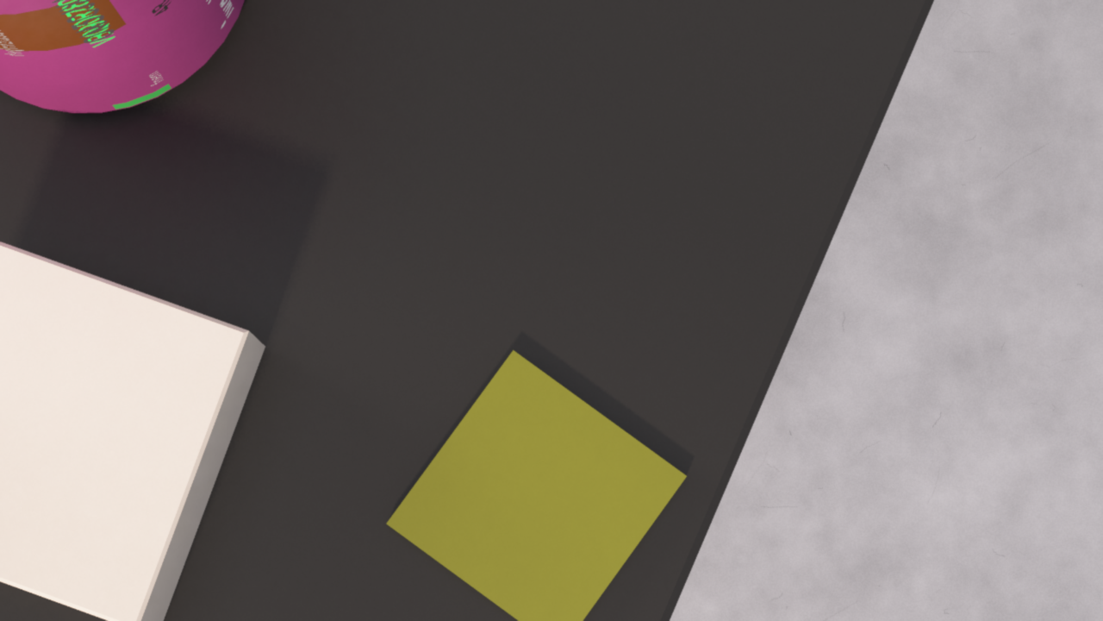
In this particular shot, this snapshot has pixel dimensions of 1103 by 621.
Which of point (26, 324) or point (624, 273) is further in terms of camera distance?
point (624, 273)

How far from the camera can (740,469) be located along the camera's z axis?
1484mm

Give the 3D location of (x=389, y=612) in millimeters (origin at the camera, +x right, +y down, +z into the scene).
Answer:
(-35, 66, 575)

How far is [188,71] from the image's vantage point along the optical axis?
576 mm

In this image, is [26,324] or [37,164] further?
[37,164]

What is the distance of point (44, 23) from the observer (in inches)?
19.47

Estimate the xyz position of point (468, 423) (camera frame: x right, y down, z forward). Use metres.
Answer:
(-0.018, 0.025, 0.575)

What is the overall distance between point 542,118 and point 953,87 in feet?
3.13

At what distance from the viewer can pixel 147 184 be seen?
23.03 inches

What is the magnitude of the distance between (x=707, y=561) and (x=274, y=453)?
3.013ft

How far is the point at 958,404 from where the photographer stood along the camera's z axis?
58.60 inches

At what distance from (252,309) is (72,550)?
72mm

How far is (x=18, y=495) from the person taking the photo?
543 millimetres

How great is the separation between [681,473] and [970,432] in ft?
3.07

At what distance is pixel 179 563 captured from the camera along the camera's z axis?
56.7 centimetres

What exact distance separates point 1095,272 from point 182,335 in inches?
40.41

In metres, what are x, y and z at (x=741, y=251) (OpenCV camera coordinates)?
(0.042, -0.013, 0.584)

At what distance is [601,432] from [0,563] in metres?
0.13

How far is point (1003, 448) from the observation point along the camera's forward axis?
4.875 ft

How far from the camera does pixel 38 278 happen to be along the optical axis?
54.8 cm

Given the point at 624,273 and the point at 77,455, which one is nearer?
the point at 77,455
